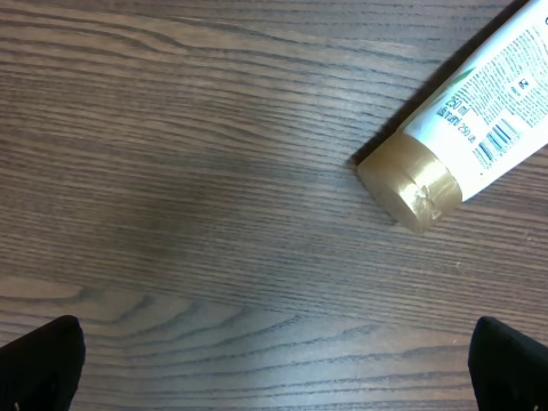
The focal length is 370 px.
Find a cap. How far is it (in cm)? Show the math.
Pixel: (408, 178)
Edges: (378, 147), (441, 216)
Apparent size = sqrt((441 - 378)**2 + (216 - 147)**2) = 93 px
Actual size ~ 4.6 cm
Distance from the camera = focal length * actual size / apparent size = 370 * 4.6 / 93 = 18.3 cm
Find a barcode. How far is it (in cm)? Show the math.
Pixel: (504, 136)
Edges: (486, 134), (505, 154)
Apparent size = sqrt((505 - 486)**2 + (154 - 134)**2) = 28 px
Actual size ~ 1.3 cm
Distance from the camera = focal length * actual size / apparent size = 370 * 1.3 / 28 = 17.2 cm
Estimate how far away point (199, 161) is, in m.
0.218
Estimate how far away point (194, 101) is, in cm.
21.3
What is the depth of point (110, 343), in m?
0.239
